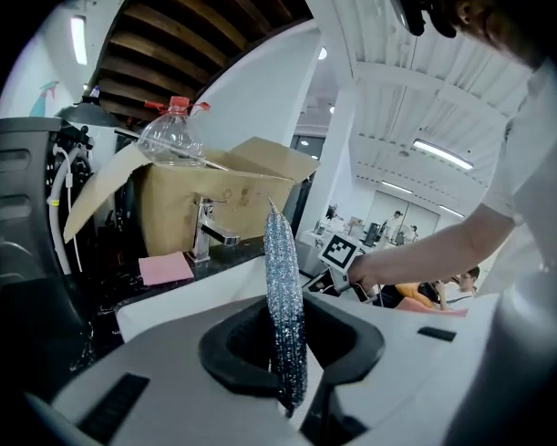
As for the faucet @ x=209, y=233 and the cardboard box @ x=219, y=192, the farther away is the cardboard box.
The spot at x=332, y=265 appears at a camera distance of 25 cm.
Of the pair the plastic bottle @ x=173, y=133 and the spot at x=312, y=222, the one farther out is the spot at x=312, y=222.
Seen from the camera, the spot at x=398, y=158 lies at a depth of 250 cm.
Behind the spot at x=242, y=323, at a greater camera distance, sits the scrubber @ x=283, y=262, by 3 cm.
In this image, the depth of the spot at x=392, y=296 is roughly 95 cm.
